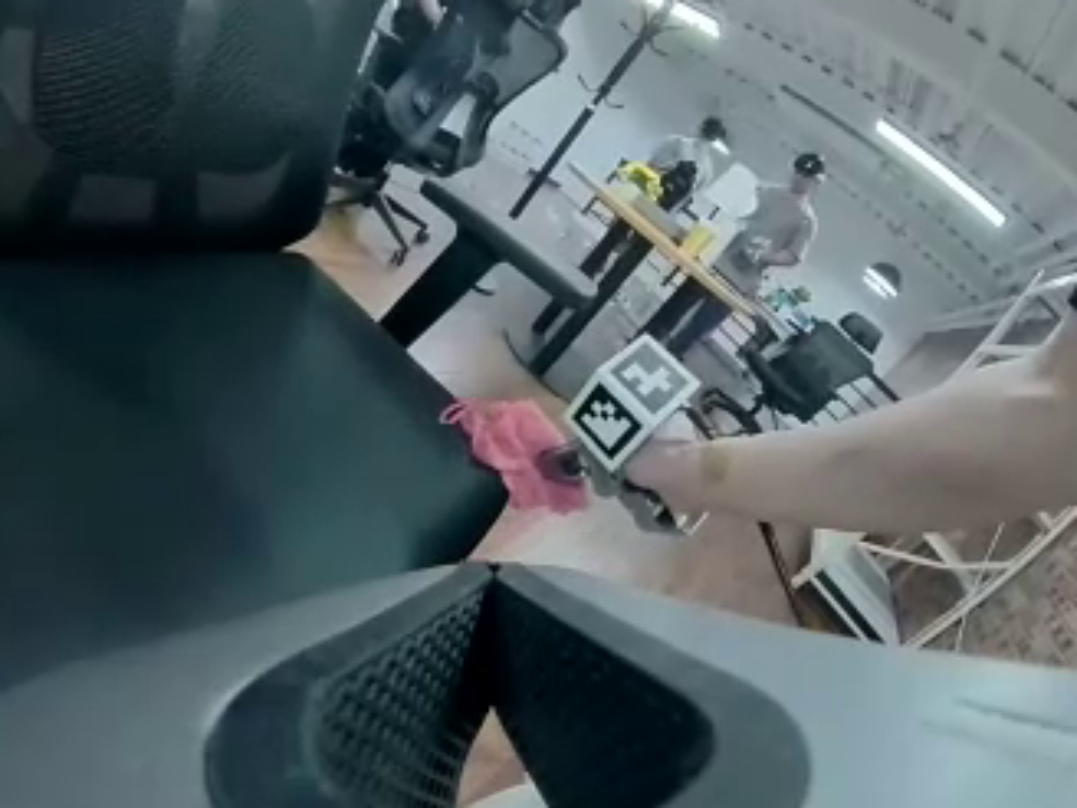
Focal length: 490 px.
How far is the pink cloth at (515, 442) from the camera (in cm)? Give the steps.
Real span ≈ 15.3 cm
Endpoints: (482, 401), (570, 511)
Apparent span = √((570 − 482)² + (511 − 401)²) = 141 px
Depth = focal length × real span / apparent span = 490 × 15.3 / 141 = 53.2 cm
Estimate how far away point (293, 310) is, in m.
0.535
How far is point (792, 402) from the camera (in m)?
2.632
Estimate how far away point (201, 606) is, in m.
0.264
